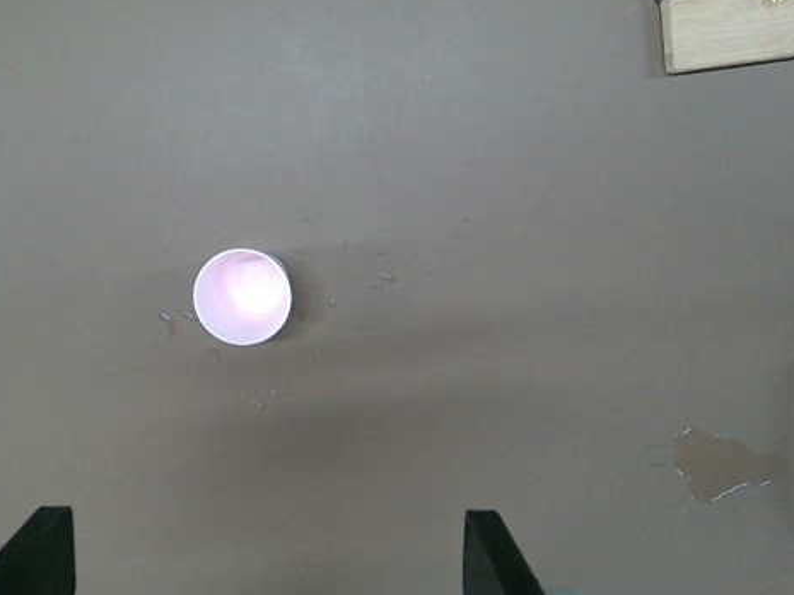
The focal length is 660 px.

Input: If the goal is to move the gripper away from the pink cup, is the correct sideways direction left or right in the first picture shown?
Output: right
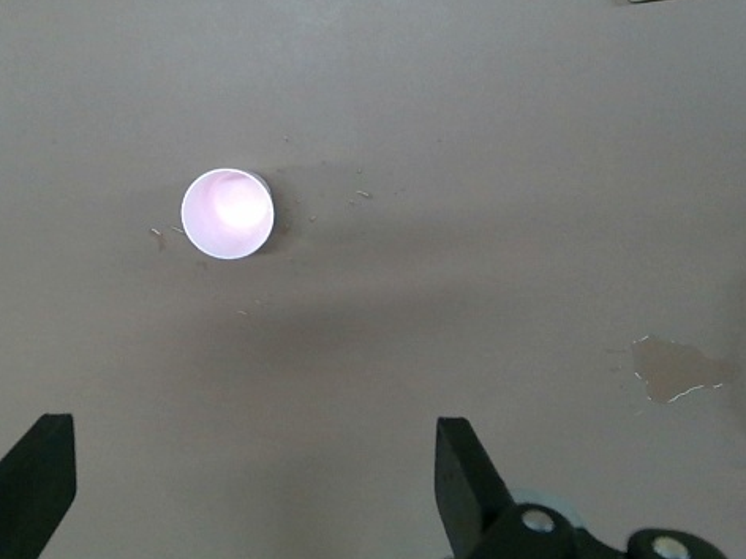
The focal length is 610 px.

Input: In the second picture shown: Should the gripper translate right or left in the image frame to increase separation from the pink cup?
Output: right
